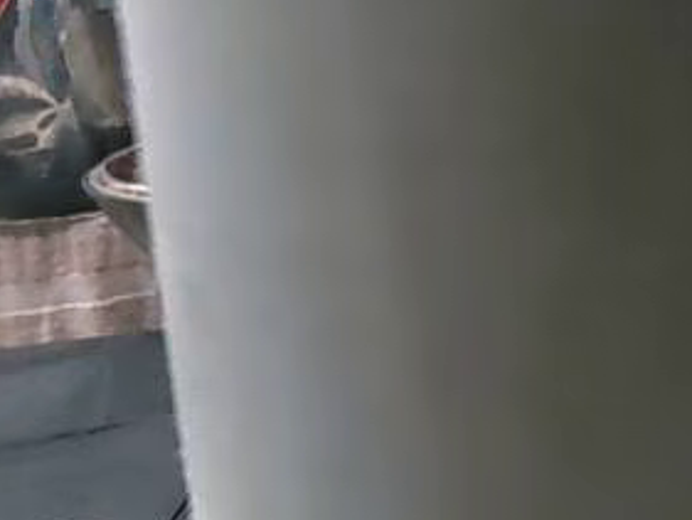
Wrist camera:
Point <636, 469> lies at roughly 0.04 m from the camera.
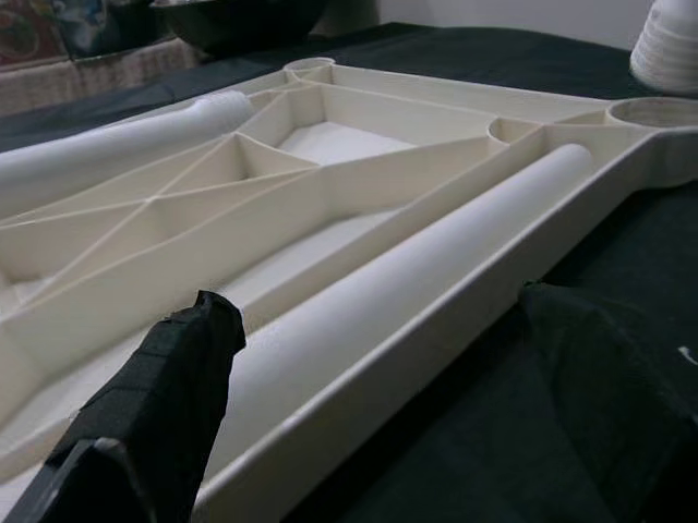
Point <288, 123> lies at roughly 0.38 m from the camera.
